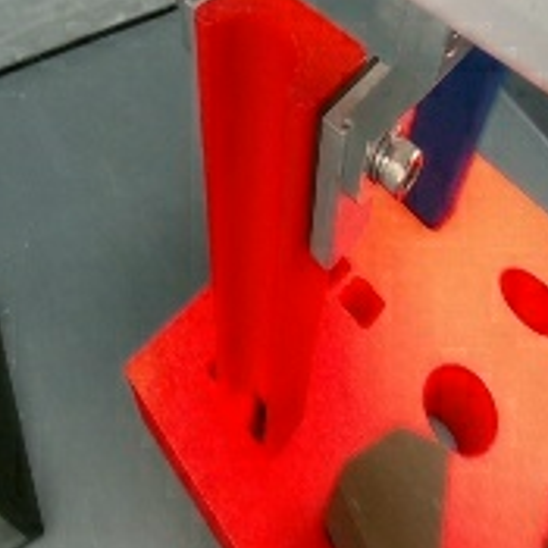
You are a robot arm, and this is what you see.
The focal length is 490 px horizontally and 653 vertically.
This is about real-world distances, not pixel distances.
Any idea how far pixel x=364, y=474 is from pixel x=355, y=89?
=> 10 centimeters
How far off is pixel x=374, y=402 from whoever took this picture?
=> 24 centimeters
I need to know: is pixel x=364, y=474 over 30 centimeters from the camera?
=> No
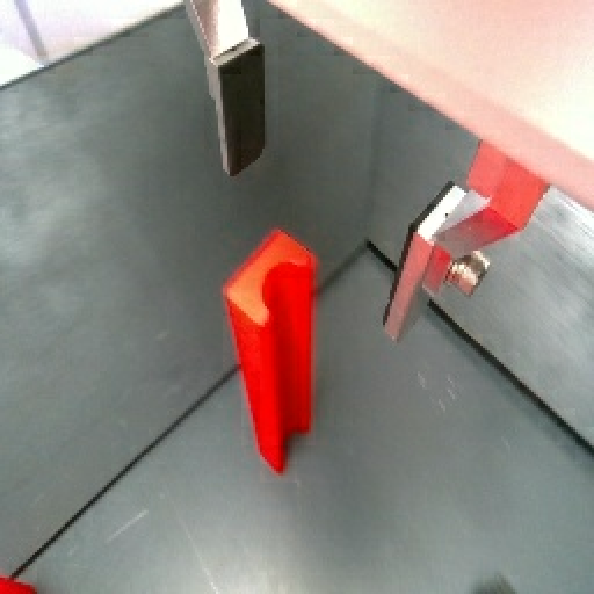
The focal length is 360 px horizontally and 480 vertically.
Any idea how far pixel x=578, y=539 is from pixel x=346, y=77?
=> 33 centimeters
How far off is pixel x=418, y=569 from whoever took this picture?
=> 24 centimeters
I need to know: is pixel x=578, y=539 over 20 centimeters from the camera?
=> Yes
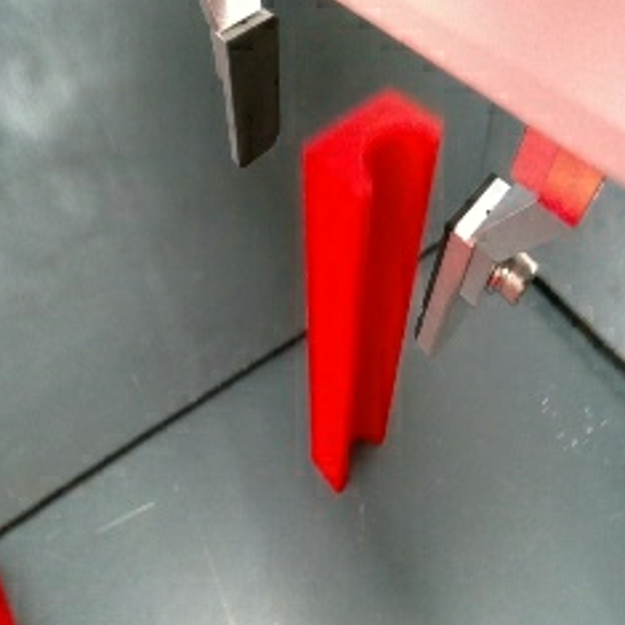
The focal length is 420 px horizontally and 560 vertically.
Any idea how far pixel x=83, y=490 is from pixel x=176, y=389?
=> 6 centimeters
How far off is pixel x=450, y=599 from whoever took this picture?
=> 20 centimeters
I need to know: is pixel x=83, y=490 over 34 centimeters from the camera?
=> No
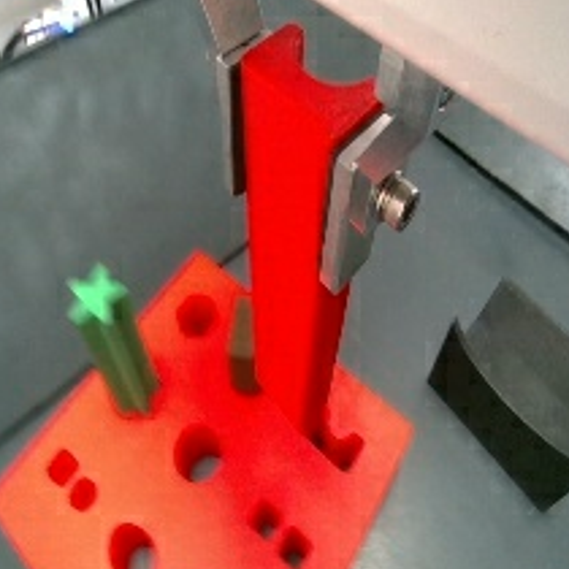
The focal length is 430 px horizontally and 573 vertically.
Any idea how far pixel x=283, y=459 is from pixel x=535, y=448?
=> 19 centimeters
How far off is pixel x=237, y=321 from whoever took this picture?
=> 31 centimeters
I need to know: is pixel x=307, y=66 over 26 centimeters from the camera?
=> Yes
